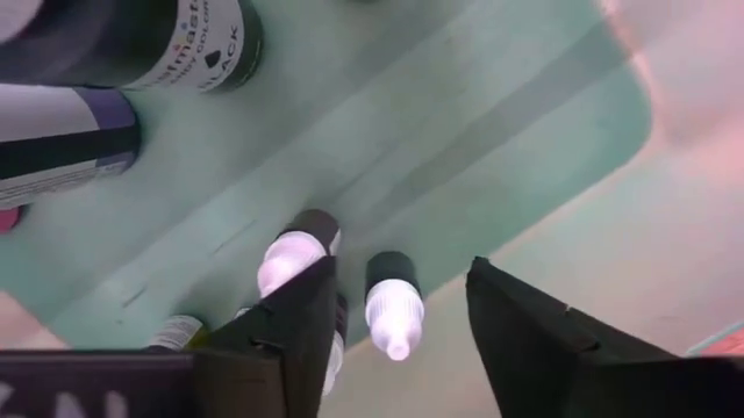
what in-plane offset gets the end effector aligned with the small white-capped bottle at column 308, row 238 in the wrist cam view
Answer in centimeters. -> 3 cm left, 1 cm up.
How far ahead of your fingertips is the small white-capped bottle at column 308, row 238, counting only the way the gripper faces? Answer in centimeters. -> 1 cm.
